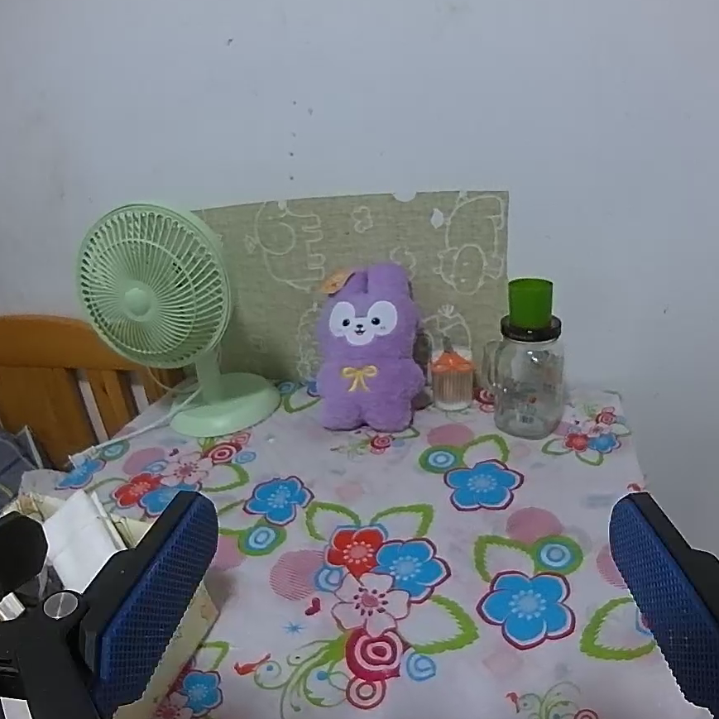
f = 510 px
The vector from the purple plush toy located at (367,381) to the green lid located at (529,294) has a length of 0.224 m.
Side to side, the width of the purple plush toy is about 0.122 m.
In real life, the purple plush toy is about 0.220 m long.
